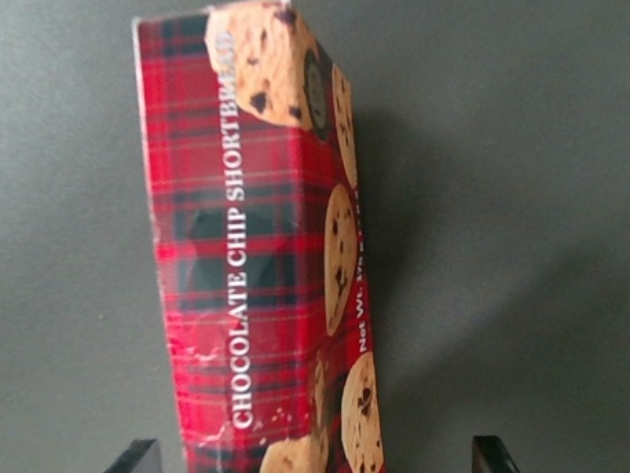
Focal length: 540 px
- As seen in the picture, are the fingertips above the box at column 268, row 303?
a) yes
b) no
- b) no
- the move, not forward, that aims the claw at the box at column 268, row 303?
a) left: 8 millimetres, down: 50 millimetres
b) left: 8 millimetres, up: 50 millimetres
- b) left: 8 millimetres, up: 50 millimetres
